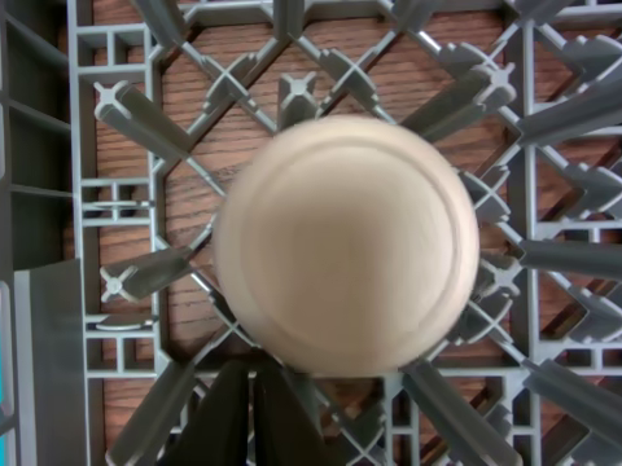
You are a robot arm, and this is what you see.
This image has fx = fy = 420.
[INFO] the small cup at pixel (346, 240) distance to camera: 0.09m
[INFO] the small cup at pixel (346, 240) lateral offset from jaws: 0.02m right
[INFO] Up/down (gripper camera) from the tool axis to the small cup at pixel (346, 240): up
